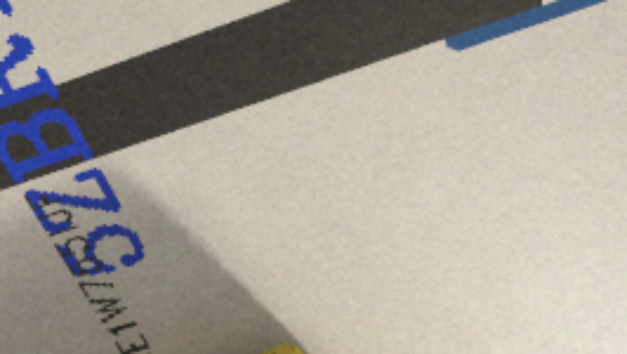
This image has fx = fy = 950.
Question: Determine the distance from the surface at (314, 5) to the surface at (114, 67).
Answer: about 1.2 in

Question: If you measured from the camera, would the surface at (159, 282) or the surface at (314, 5) be closer?
Answer: the surface at (314, 5)

Question: Estimate, in the real 3D scene, the distance from the surface at (159, 282) to the surface at (515, 333).
Answer: about 2.5 in

Question: How far does the camera sit from the surface at (114, 67)?
Answer: about 5.2 in

Question: The surface at (515, 333) is how far from the camera?
Answer: about 6.8 in

